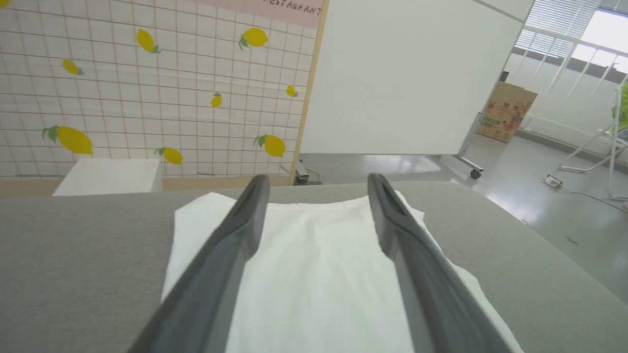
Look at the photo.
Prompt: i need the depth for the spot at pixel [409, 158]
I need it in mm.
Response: Along the camera's viewing axis, the spot at pixel [409, 158] is 1629 mm out.

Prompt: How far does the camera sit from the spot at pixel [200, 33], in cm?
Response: In this image, the depth of the spot at pixel [200, 33] is roughly 65.4 cm.

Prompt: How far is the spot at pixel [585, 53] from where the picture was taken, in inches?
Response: The distance between the lens and the spot at pixel [585, 53] is 95.6 in.

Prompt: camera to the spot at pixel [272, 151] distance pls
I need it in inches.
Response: The depth of the spot at pixel [272, 151] is 37.0 in.

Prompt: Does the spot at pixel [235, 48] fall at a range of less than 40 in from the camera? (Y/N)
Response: Y.

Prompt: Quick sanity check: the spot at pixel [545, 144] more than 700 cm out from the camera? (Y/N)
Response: N.

